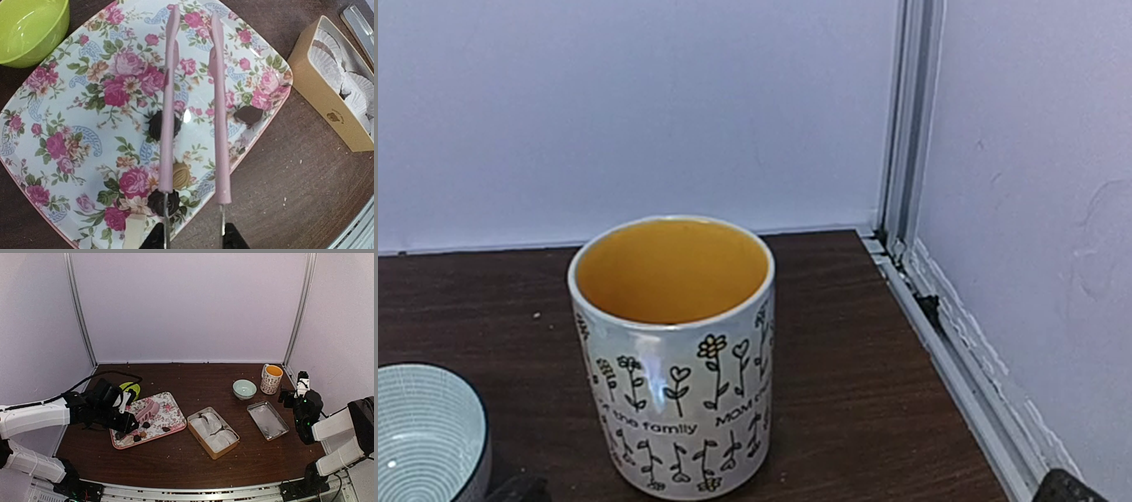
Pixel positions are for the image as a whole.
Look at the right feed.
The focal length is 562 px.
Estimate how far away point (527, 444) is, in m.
0.277
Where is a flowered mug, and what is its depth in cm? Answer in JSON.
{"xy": [677, 350], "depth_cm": 20.2}
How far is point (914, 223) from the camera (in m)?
0.520
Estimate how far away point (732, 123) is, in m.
0.478
